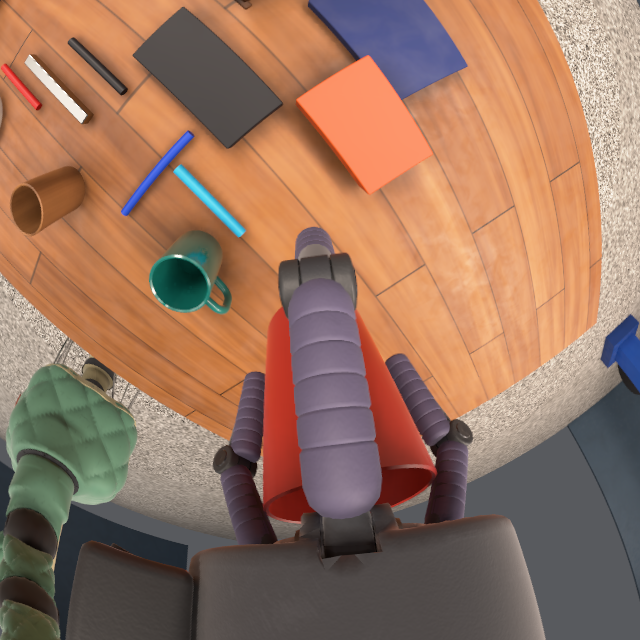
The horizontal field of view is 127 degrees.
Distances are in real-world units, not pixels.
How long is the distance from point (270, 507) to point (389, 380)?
0.069 meters

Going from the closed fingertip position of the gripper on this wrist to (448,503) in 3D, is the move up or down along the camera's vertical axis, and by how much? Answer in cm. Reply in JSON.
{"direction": "down", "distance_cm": 5.0}

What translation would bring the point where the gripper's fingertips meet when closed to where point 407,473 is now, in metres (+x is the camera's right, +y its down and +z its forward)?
(0.035, 0.056, -0.022)

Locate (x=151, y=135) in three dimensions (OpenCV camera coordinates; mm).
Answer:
(-203, -223, 256)

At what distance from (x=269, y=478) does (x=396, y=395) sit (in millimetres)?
56

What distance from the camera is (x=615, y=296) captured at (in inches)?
64.82

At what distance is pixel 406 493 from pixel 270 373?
8.1 cm

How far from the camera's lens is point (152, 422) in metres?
1.977

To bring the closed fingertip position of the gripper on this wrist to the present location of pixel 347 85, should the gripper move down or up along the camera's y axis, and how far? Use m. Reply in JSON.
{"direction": "up", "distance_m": 0.240}

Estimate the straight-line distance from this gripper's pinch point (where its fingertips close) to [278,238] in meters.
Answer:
0.266

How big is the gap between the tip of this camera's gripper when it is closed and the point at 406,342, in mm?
401

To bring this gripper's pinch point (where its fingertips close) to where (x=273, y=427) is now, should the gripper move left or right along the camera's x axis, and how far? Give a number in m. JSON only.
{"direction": "left", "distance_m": 0.020}

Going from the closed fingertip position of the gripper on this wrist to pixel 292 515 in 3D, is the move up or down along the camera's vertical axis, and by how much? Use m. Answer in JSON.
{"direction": "down", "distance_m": 0.073}

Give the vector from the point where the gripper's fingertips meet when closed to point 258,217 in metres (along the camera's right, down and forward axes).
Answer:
(-0.081, -0.141, 0.211)

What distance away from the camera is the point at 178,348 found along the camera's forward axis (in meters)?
0.462

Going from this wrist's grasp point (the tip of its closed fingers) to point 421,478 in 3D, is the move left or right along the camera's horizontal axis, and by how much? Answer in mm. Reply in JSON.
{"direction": "right", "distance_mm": 38}

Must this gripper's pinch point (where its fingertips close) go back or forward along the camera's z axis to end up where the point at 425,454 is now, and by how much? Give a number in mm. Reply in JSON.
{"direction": "back", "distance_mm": 46}

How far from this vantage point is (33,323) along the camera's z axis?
128.0 cm

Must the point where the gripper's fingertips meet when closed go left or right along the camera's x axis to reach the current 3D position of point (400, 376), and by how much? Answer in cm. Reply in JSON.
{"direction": "right", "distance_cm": 3.4}

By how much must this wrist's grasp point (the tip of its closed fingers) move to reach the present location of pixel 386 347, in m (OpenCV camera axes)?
(0.115, 0.038, 0.372)
